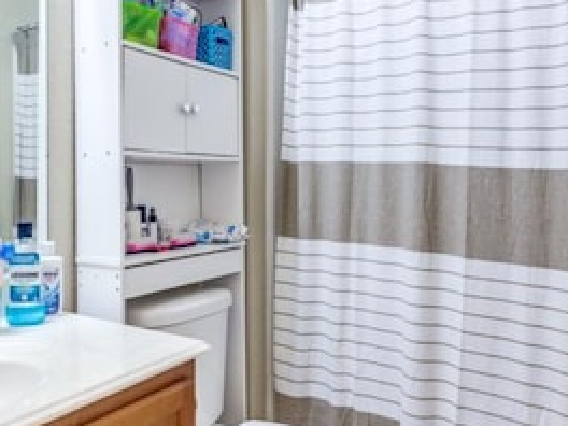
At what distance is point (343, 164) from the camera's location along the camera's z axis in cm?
184

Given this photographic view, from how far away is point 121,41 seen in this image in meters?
1.29

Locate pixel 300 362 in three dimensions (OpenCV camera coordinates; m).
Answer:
(0.04, 0.50, 1.97)

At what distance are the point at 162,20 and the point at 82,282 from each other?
0.75 meters

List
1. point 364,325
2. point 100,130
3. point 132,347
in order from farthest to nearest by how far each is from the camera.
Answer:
point 364,325 → point 100,130 → point 132,347

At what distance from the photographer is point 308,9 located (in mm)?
1882

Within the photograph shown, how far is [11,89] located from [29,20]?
0.18 metres

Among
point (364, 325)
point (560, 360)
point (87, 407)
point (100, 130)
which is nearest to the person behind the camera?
point (87, 407)

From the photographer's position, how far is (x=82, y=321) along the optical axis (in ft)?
4.10

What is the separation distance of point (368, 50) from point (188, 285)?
947mm

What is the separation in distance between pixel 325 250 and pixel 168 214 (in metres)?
0.54

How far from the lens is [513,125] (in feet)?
5.29

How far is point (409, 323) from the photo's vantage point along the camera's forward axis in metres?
1.75

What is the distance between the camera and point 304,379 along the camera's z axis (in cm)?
197

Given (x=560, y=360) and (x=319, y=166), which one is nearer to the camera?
(x=560, y=360)

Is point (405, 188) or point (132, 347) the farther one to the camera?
point (405, 188)

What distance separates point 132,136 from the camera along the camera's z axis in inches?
53.3

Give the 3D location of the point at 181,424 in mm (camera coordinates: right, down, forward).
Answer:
(-200, 395, 1073)

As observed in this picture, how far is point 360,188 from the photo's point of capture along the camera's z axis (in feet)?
6.01

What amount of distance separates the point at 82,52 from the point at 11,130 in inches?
10.7

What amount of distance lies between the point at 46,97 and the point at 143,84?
0.24 m

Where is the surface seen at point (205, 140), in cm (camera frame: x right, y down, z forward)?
(-24, -22, 163)

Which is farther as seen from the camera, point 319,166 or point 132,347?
point 319,166
